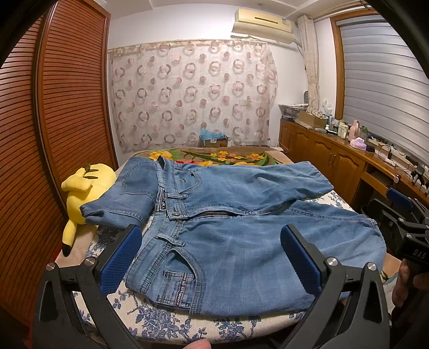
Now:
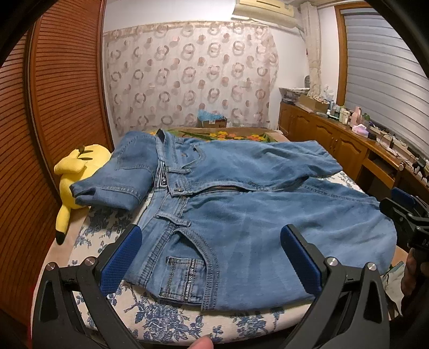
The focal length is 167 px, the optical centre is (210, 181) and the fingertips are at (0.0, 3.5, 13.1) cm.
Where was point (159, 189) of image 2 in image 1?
[159, 213]
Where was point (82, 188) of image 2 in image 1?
[91, 209]
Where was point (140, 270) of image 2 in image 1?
[141, 280]
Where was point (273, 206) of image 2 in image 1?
[259, 229]
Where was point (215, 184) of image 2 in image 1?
[208, 209]
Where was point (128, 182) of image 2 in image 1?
[132, 207]
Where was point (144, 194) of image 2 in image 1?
[145, 217]
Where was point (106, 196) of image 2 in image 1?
[114, 219]
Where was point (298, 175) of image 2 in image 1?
[285, 199]
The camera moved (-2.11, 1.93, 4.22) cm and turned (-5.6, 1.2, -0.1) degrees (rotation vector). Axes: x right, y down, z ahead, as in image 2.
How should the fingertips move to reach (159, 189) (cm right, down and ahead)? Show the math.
In image 1: (159, 213)
Lens distortion: small
With the camera's turn undone = (159, 213) rotated by (5.6, -1.2, 0.1) degrees = (156, 196)
Shift in y = 196 - 189 = 7 px, too small to triangulate
Estimated depth ≈ 31.2 cm
Right of the camera ≈ -9.9 cm
Down from the camera ≈ 1.6 cm
From the fingertips = (right, down, depth) - fingertips = (-9.9, 1.6, 31.2) - (0.0, 3.5, 13.1) = (-9.9, -1.9, 18.1) cm
Between the fingers? no
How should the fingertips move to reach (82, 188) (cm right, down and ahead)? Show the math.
In image 1: (91, 209)
Lens distortion: too large to triangulate
Estimated depth ≈ 23.8 cm
Right of the camera ≈ -23.2 cm
Down from the camera ≈ 1.2 cm
From the fingertips = (right, down, depth) - fingertips = (-23.2, 1.2, 23.8) - (0.0, 3.5, 13.1) = (-23.2, -2.3, 10.7) cm
Between the fingers? no
